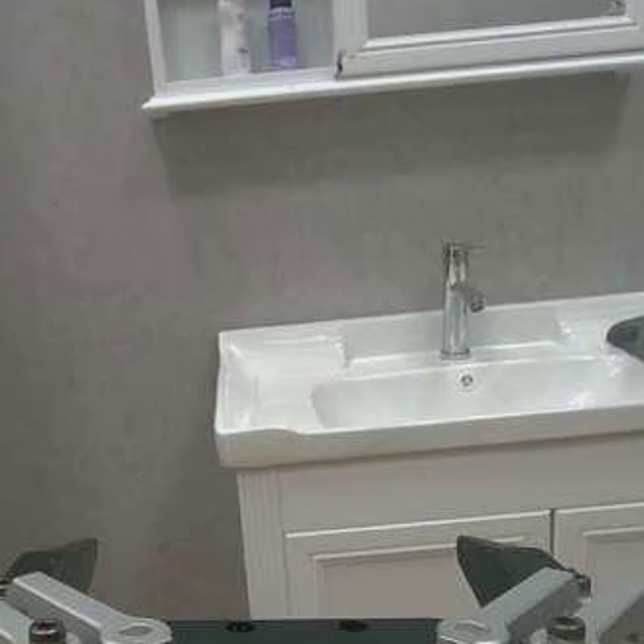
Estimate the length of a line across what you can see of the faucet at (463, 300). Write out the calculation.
True size: about 18.3 cm
Edges: (462, 359), (464, 245)
Size in the image = sqrt((464 - 462)^2 + (359 - 245)^2) = 114 px
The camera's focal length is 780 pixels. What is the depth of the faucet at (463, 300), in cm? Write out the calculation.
Depth = focal length * true size / size in the image = 780 * 18.3 / 114 = 125.2 cm
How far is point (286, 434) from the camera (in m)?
0.871
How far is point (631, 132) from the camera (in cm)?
122.1
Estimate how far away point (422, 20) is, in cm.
111.1
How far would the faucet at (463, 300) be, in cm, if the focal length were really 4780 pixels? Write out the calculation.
Depth = focal length * true size / size in the image = 4780 * 18.3 / 114 = 767.3 cm
